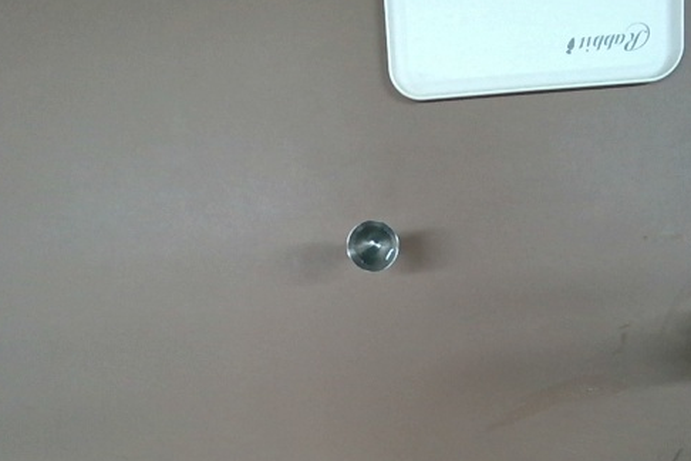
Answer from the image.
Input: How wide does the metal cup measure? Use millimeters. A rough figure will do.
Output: It measures about 57mm.
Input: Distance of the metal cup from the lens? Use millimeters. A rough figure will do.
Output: Somewhere near 613mm.
